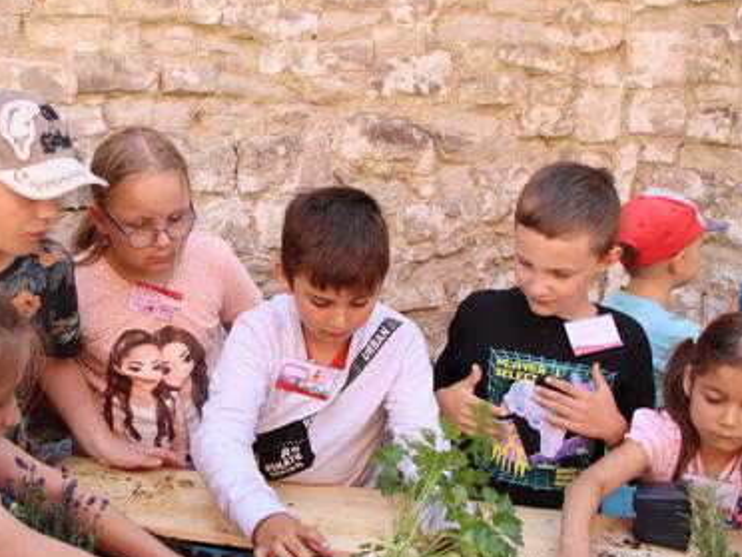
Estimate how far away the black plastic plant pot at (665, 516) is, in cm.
276.8
